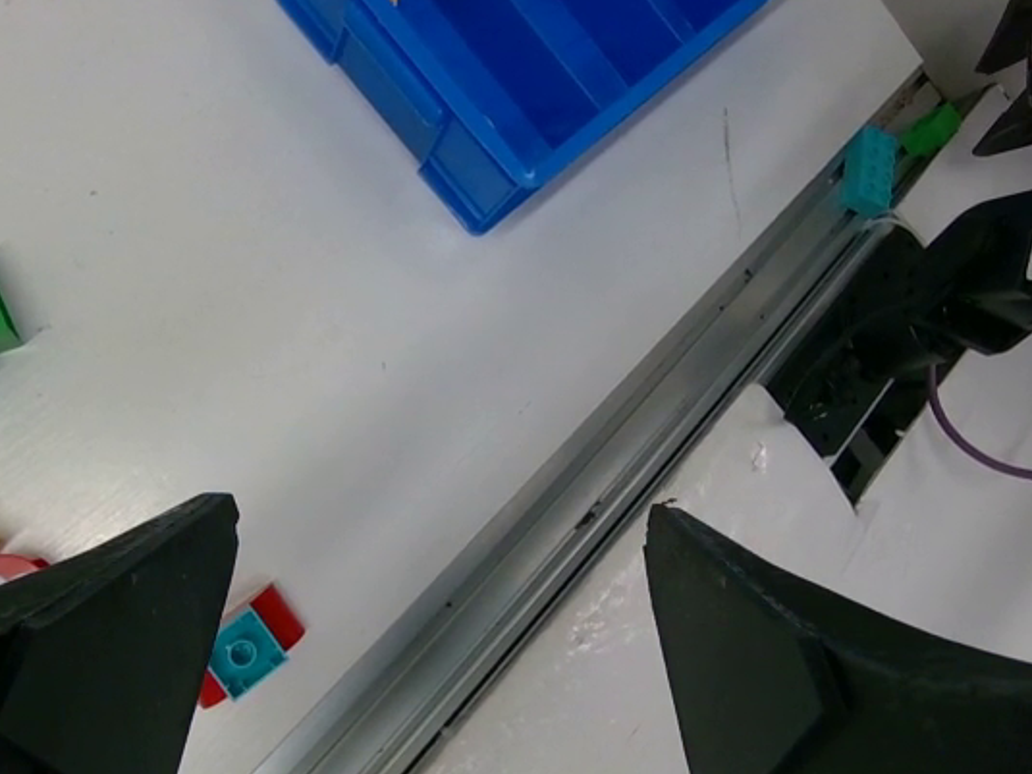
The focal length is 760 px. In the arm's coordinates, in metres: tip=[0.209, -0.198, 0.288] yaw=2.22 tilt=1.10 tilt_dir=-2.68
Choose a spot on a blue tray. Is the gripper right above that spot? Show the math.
Blue tray: at (498, 78)
Spot straight below the gripper: (280, 552)
Gap right in the image ≈ 0.117 m
Gap up in the image ≈ 0.297 m
Image right, in the arm's axes = (cos(yaw), sin(yaw)) = (cos(2.22), sin(2.22)) = (-0.605, 0.797)
Image up, in the arm's axes = (-sin(yaw), cos(yaw)) = (-0.797, -0.605)
Move = gap right × image right + gap up × image up = 0.117 × (-0.605, 0.797) + 0.297 × (-0.797, -0.605) = (-0.307, -0.086) m
Goal = tip + move = (0.209, -0.198) + (-0.307, -0.086) = (-0.098, -0.284) m
Length of the move = √((-0.307)² + (-0.086)²) = 0.319 m
Lined up (within 0.02 m)? 0.319 ≥ 0.02, so no
